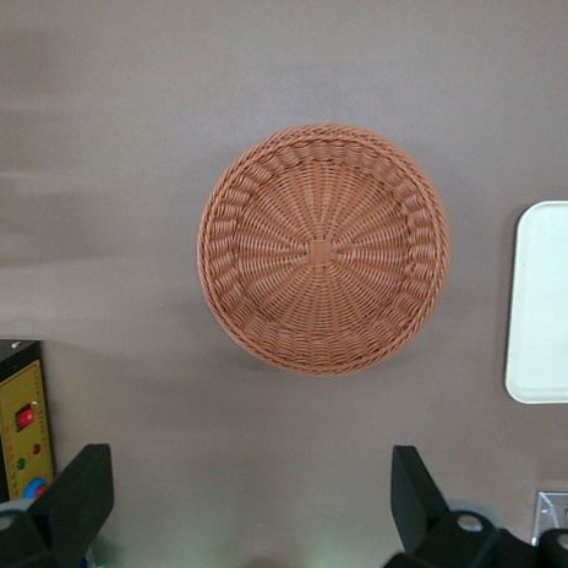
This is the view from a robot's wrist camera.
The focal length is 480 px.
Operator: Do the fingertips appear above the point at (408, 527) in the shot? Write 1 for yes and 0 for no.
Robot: 1.
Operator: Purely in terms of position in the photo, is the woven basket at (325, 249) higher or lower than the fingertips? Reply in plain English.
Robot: In the photo, the woven basket at (325, 249) appears higher than the fingertips.
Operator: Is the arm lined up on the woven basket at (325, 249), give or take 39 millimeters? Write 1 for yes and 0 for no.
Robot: 0
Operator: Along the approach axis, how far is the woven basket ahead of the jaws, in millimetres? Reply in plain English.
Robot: About 442 millimeters.
